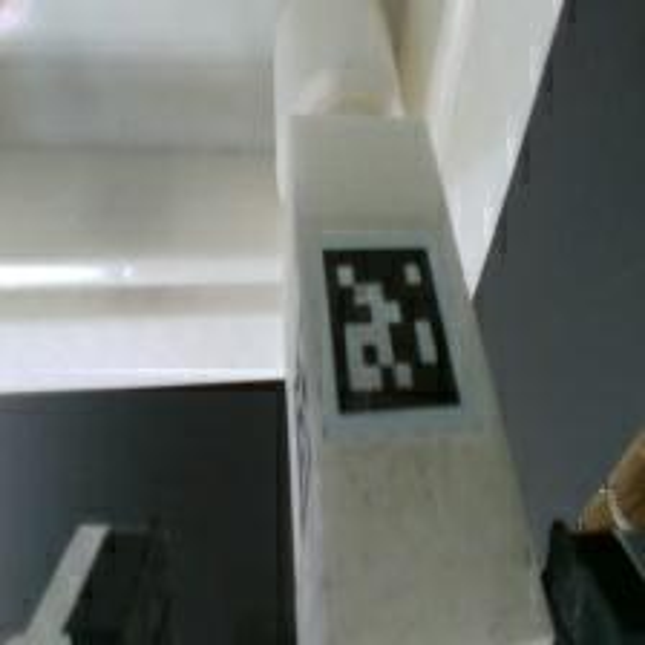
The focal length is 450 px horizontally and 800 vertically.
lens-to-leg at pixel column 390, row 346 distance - 81 millimeters
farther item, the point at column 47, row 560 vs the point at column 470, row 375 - the point at column 47, row 560
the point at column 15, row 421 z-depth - 202 millimeters
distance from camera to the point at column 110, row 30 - 123 millimeters
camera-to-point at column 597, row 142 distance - 161 millimeters
